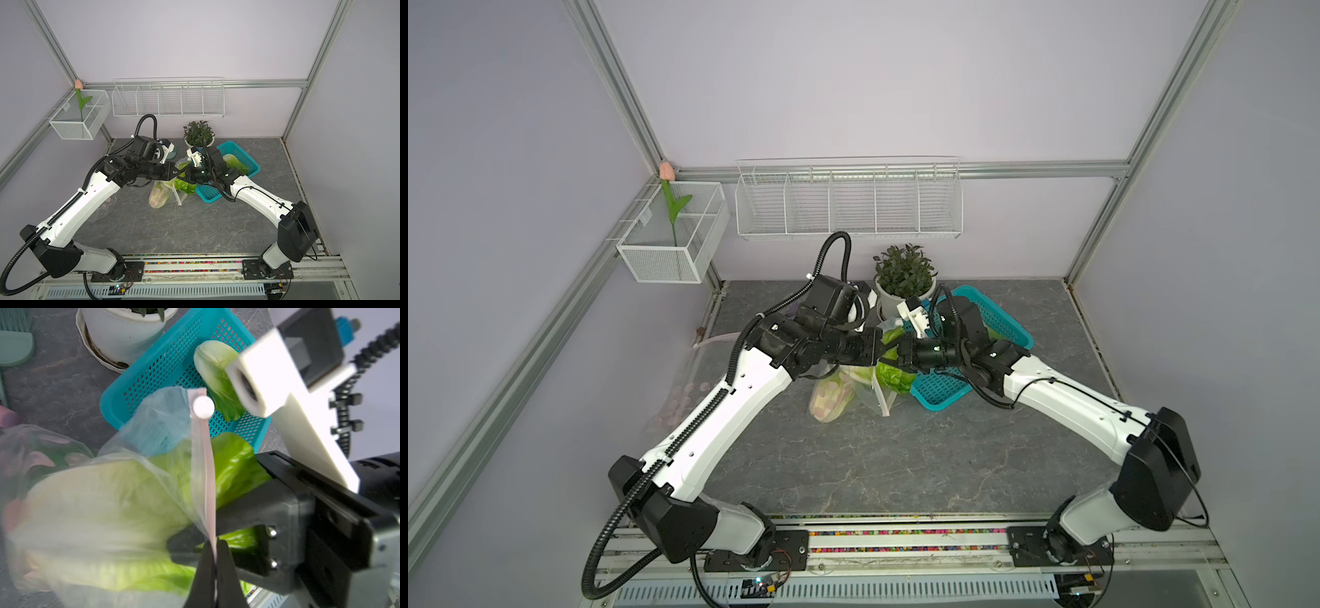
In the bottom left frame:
So how far away from us is the spot at pixel 205,322 in this picture? Measure in inches. Number only.
14.6
Camera-to-spot at pixel 187,562 range? Measure in inches. Number only.
4.0
Is it the spot at pixel 20,328 or the spot at pixel 332,326 that's farther from the camera?
spot at pixel 20,328
Depth of the spot at pixel 63,428 from the viewer? Measure in inches. Number only.
12.3
please estimate depth for the spot at pixel 74,396
Measure in inches. Number only.
12.8
